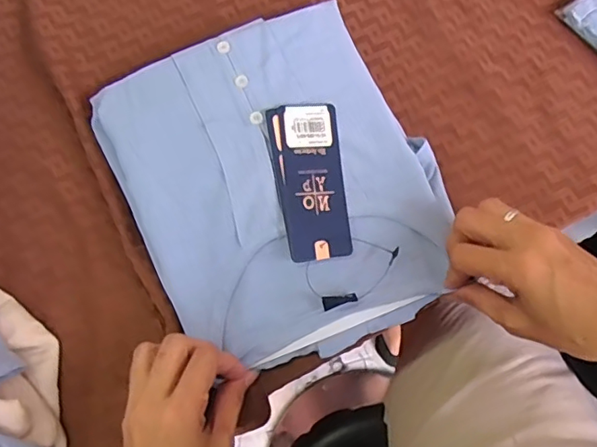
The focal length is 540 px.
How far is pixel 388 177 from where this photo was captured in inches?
16.09

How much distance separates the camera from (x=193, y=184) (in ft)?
1.314

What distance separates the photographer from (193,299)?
39.3cm

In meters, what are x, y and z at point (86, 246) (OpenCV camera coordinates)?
(-0.170, 0.018, 0.432)

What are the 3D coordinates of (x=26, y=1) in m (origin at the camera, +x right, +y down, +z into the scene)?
(-0.246, -0.201, 0.489)

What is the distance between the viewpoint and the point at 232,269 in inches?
15.58

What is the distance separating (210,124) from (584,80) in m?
0.317

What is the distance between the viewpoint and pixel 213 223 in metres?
0.397

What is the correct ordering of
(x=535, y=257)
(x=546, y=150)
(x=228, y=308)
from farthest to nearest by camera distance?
1. (x=546, y=150)
2. (x=228, y=308)
3. (x=535, y=257)

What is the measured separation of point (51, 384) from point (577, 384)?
43.3 centimetres

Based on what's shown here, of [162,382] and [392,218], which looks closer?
[162,382]

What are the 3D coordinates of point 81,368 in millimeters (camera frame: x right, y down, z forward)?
(-164, 110, 406)

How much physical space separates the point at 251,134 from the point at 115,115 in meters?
0.109

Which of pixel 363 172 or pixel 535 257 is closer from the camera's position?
pixel 535 257

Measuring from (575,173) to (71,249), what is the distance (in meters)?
0.410

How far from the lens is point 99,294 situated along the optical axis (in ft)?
1.387

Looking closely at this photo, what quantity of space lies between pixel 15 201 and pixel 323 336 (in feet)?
0.900

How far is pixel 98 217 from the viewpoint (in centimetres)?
44.2

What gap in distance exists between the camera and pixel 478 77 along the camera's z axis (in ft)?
1.505

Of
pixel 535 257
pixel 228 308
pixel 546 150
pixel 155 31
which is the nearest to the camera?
pixel 535 257

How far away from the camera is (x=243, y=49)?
0.431 metres

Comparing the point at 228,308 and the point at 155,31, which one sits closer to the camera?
the point at 228,308
